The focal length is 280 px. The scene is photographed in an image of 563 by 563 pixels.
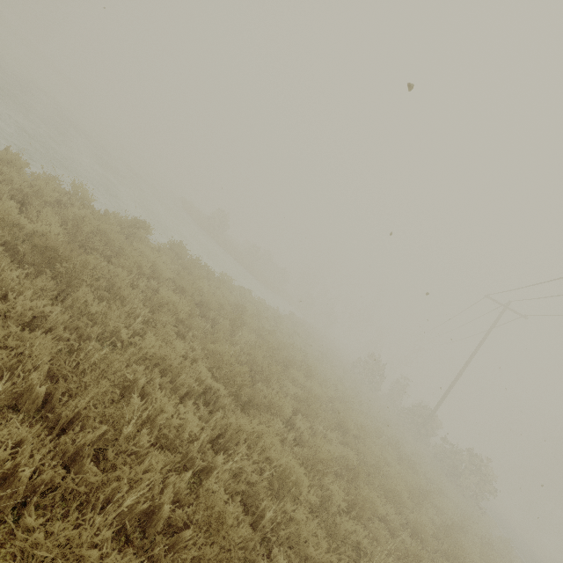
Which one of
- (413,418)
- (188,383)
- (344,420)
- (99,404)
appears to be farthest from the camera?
(413,418)

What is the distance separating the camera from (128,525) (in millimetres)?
2342

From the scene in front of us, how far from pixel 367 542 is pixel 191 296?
6.31 m

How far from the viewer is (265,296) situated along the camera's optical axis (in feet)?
80.0

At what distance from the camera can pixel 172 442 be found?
11.5 ft

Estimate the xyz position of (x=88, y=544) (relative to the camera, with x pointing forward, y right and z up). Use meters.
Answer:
(1.88, -1.29, -1.76)

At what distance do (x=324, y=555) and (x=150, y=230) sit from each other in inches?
355

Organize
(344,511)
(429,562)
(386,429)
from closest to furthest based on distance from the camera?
(344,511)
(429,562)
(386,429)

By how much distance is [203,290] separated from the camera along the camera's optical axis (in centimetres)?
884

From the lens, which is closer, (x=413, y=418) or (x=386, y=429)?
(x=386, y=429)

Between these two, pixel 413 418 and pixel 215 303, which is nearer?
pixel 215 303

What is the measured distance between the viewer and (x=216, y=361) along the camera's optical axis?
18.2 ft

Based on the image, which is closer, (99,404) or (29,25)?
(99,404)

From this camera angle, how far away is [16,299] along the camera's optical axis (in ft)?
9.94

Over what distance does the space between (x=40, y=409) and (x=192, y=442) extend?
176 centimetres

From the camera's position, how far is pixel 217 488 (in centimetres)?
314

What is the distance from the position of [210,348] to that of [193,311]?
57.4 inches

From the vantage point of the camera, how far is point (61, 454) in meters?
2.31

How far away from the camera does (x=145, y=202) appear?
16.2 m
